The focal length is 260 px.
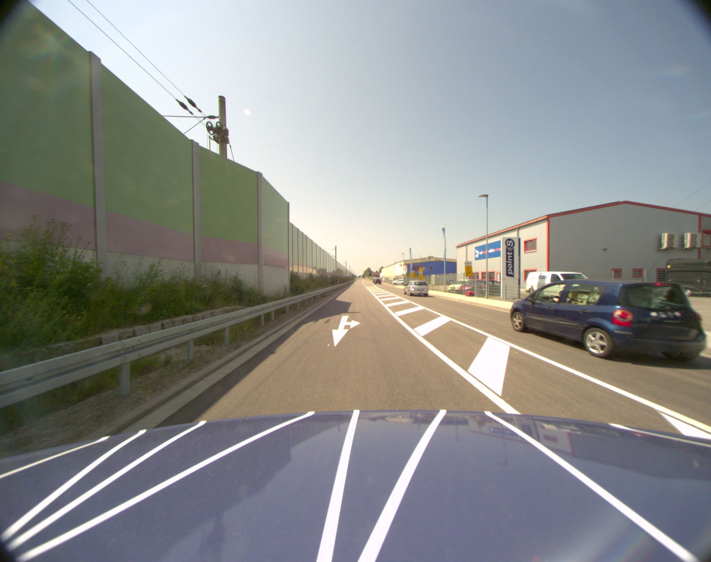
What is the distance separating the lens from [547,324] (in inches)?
249

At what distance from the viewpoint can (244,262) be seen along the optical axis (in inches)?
466

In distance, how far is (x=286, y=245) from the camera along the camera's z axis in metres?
16.9

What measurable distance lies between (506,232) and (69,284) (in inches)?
1419

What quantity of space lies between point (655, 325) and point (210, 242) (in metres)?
12.6

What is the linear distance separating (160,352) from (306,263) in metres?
27.0

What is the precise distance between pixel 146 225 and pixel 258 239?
5186mm

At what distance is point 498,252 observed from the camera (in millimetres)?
33035

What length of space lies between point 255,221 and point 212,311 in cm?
542

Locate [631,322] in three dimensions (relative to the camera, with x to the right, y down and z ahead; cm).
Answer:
(474, 72, 435)

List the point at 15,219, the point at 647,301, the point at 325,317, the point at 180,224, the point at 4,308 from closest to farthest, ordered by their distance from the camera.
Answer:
the point at 4,308, the point at 647,301, the point at 15,219, the point at 180,224, the point at 325,317

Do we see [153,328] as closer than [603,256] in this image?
Yes

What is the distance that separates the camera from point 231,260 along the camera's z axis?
11.2 meters

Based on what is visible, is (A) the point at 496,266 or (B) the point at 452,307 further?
(A) the point at 496,266

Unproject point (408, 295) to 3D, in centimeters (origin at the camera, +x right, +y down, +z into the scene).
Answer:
(527, 145, 2508)

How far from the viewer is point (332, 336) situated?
766 cm

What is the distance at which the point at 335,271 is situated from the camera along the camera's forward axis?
2691 inches

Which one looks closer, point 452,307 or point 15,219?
point 15,219

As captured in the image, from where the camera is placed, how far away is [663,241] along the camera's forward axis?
76.6 feet

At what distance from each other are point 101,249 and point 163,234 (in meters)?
2.23

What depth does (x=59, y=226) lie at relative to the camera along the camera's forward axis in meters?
5.34

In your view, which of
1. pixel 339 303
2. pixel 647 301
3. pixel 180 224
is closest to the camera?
pixel 647 301

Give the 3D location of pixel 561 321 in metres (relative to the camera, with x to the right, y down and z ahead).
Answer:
(4.67, 0.91, 5.74)
